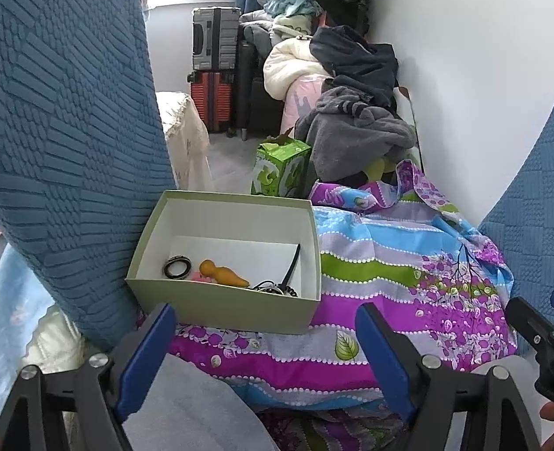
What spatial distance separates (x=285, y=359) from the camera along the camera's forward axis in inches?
13.32

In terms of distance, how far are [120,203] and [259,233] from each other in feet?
0.804

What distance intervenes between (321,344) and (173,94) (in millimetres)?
755

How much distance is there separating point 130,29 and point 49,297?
0.365 metres

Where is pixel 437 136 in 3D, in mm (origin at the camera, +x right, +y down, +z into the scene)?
(588, -330, 825)

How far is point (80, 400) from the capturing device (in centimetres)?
4.7

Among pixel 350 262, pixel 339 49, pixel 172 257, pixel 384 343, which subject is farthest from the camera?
pixel 339 49

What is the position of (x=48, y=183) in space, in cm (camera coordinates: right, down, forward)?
(-19.3, -3.8, 16.7)

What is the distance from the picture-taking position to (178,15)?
148.0 centimetres

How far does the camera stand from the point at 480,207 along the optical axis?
0.631 meters

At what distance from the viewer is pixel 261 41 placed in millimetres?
1221

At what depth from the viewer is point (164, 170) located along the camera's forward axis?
44.7 cm

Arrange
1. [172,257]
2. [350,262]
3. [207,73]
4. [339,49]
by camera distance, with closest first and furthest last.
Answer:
[172,257] < [350,262] < [339,49] < [207,73]

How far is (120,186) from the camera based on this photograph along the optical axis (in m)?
0.301

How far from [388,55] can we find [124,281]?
1229 millimetres

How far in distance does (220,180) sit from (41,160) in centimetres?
119.6

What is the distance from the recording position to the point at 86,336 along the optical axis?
231 mm

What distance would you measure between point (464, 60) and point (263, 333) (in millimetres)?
984

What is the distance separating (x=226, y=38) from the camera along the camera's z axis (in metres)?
1.227

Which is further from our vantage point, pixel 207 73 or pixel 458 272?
pixel 207 73

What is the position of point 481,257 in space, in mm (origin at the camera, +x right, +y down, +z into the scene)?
(495, 71, 511)

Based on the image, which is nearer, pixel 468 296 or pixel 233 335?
pixel 233 335

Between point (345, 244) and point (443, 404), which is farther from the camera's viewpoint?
point (345, 244)
